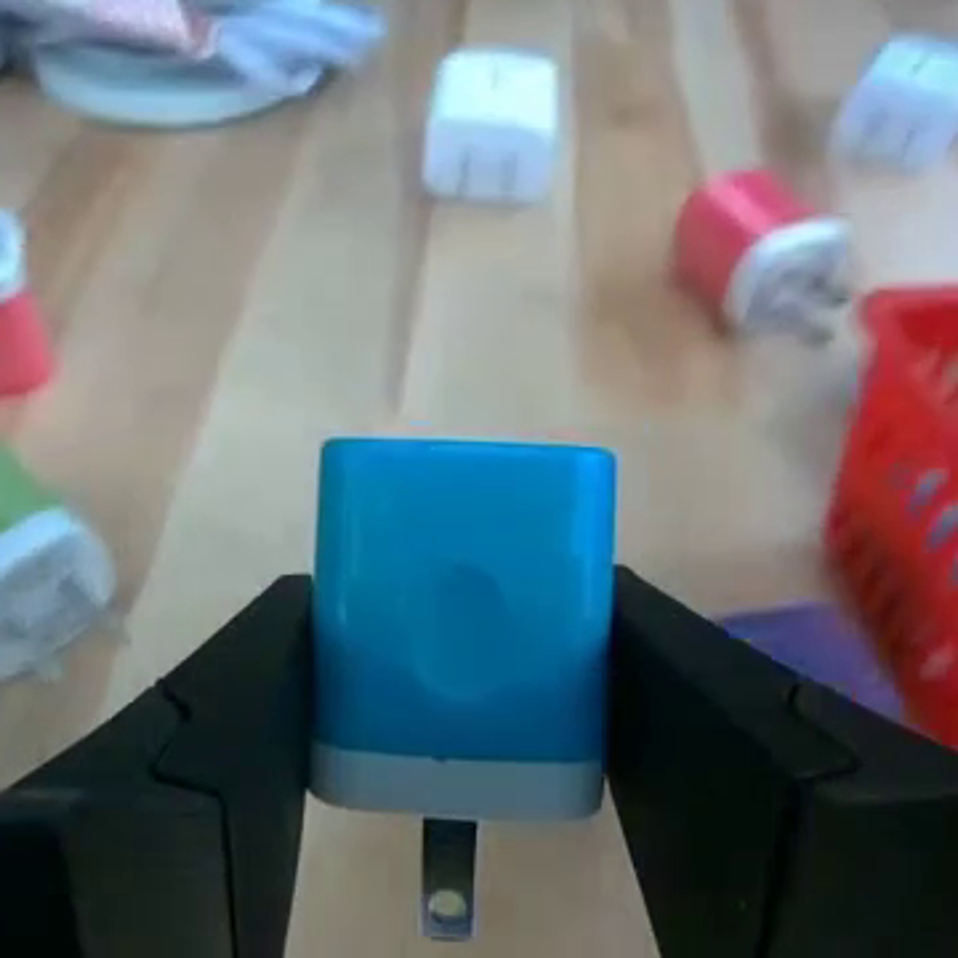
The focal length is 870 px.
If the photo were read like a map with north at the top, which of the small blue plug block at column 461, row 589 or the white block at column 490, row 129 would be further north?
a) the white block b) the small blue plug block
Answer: a
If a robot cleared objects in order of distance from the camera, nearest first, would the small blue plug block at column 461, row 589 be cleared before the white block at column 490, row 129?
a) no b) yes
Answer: b
